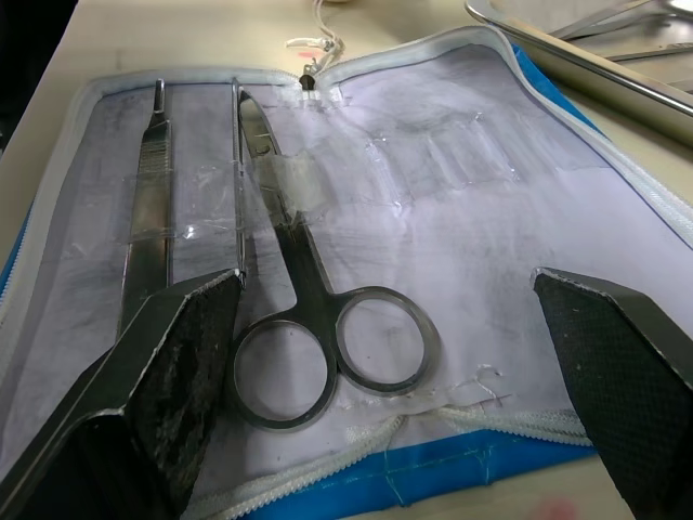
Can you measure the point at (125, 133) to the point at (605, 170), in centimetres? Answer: They're about 15.5 centimetres apart.
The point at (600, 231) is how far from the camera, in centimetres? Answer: It's about 11.6 centimetres away.
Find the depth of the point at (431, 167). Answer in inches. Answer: I'd say 5.3 inches.
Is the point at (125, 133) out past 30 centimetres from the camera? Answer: no
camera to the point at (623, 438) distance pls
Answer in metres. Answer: About 0.069 metres.
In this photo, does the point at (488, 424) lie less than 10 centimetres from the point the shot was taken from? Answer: yes
